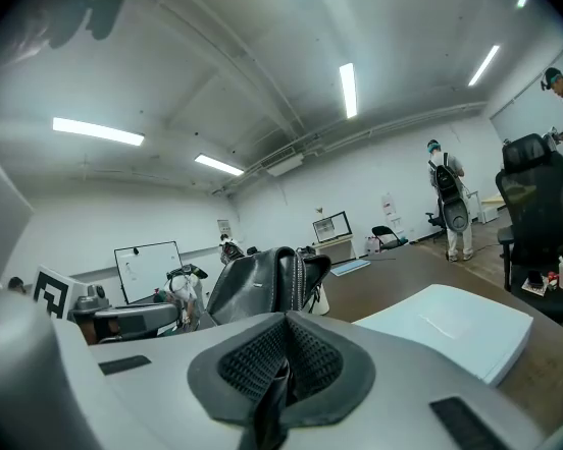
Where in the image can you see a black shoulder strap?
[262, 410]

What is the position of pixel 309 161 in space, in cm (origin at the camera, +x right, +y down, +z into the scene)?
(74.5, -173.3, 398.7)

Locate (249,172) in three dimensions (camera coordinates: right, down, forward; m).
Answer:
(-0.862, -1.409, 4.010)

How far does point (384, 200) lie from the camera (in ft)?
10.362

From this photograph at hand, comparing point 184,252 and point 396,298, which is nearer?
point 396,298

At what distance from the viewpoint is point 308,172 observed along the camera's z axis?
4.005 meters

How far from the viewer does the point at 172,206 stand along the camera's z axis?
3.149m

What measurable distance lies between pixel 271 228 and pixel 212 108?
323.1cm

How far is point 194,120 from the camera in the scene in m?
2.237

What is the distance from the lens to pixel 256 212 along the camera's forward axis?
4720mm

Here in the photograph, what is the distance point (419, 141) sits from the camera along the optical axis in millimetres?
2716

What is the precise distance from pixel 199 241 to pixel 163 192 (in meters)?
1.412

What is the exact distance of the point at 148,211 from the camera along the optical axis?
2603mm

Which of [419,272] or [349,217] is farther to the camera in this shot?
[349,217]

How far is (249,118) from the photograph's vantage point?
2.702m

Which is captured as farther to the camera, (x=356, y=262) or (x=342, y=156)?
(x=342, y=156)

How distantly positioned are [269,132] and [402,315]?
3.736 meters

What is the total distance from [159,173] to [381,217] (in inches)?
198.41
